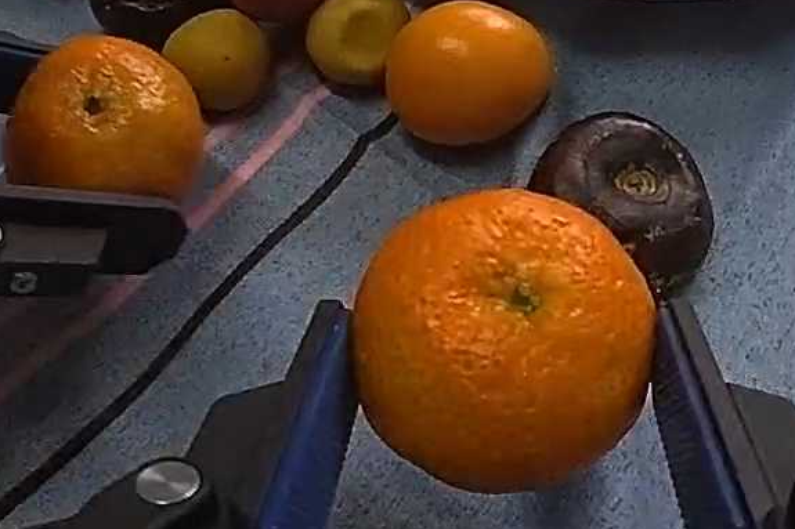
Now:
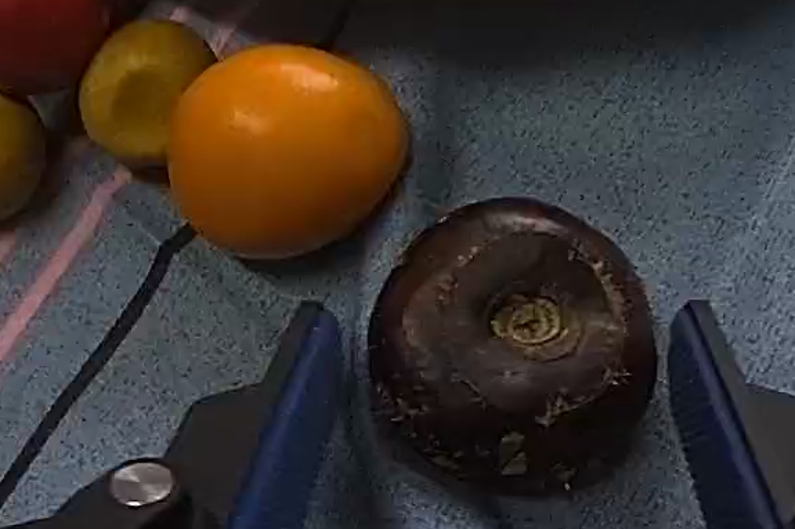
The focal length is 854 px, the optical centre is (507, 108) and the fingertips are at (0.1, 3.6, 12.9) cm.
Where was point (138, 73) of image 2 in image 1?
[364, 12]
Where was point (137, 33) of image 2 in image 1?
out of view
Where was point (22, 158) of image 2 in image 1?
[258, 63]
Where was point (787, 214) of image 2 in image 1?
out of view
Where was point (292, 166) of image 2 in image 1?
[482, 79]
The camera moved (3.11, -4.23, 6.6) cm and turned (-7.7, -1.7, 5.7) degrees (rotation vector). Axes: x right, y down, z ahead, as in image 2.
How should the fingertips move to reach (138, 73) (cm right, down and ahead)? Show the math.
Match in image 1: (364, 12)
Lens distortion: too large to triangulate
Depth by eye ≈ 13.9 cm
Right of the camera ≈ -6.4 cm
Down from the camera ≈ -0.6 cm
From the fingertips = (right, down, depth) − fingertips = (-6.4, -0.6, 13.9) − (0.1, 3.6, 12.9) = (-6.5, -4.2, 1.0) cm
Would the fingertips close on that exact spot? no
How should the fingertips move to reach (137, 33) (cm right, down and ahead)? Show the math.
Match in image 1: out of view, so can't triangulate
Depth by eye ≈ 14.3 cm
Right of the camera ≈ -6.7 cm
Down from the camera ≈ -1.3 cm
From the fingertips = (right, down, depth) − fingertips = (-6.7, -1.3, 14.3) − (0.1, 3.6, 12.9) = (-6.8, -4.9, 1.4) cm
Would the fingertips close on that exact spot? no
